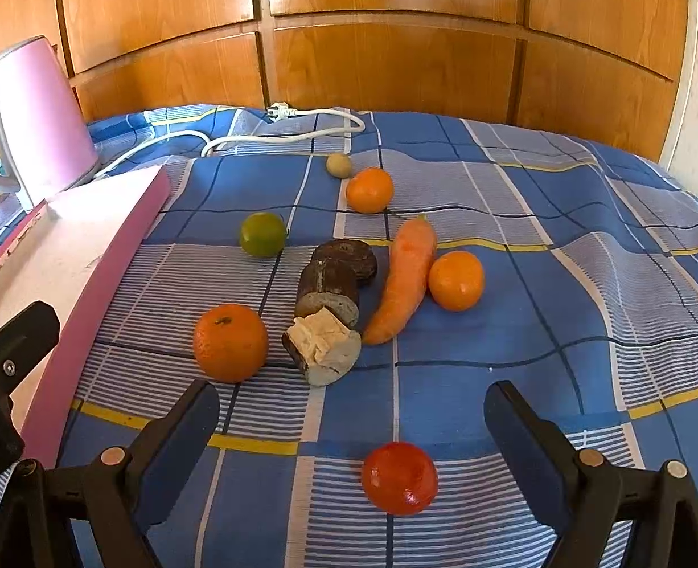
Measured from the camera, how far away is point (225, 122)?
1.490 feet

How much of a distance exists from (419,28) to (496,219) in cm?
33.7

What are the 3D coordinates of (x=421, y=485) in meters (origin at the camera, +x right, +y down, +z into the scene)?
(0.026, 0.074, 0.112)

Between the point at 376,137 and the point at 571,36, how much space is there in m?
0.39

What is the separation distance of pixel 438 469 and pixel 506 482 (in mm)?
32

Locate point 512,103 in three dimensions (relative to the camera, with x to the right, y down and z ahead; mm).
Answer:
(264, -290, 466)

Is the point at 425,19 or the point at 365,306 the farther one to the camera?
the point at 425,19

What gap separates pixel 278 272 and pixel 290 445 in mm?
124

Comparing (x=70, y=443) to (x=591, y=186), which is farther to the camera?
(x=591, y=186)

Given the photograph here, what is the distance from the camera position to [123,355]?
17.8 centimetres

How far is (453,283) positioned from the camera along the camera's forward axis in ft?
0.63

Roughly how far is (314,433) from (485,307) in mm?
125

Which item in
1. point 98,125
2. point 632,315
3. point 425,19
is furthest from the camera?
point 98,125

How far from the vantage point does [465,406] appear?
0.15 meters

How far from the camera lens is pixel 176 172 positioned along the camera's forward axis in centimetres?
34.1

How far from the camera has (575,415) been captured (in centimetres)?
13.3

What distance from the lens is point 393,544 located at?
10.9 cm

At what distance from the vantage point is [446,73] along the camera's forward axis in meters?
0.44

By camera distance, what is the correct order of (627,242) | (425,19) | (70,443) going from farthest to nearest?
(425,19) → (627,242) → (70,443)

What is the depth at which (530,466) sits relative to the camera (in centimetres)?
7.2

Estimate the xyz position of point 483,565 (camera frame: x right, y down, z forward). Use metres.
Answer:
(0.053, 0.112, 0.097)

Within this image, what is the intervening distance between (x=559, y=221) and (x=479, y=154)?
14.5cm

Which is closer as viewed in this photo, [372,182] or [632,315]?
[632,315]
